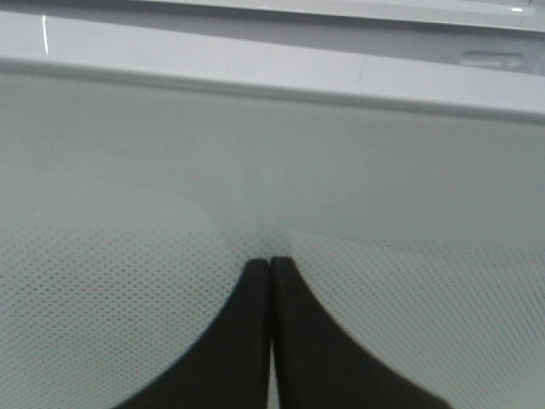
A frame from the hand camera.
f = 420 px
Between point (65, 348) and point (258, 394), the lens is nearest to point (258, 394).
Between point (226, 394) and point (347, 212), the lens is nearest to point (226, 394).
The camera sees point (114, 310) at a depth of 12.9 cm.
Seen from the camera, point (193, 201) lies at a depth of 12.1 cm.
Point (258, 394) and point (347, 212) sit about 6.8 cm from each other.
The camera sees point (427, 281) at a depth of 12.7 cm.
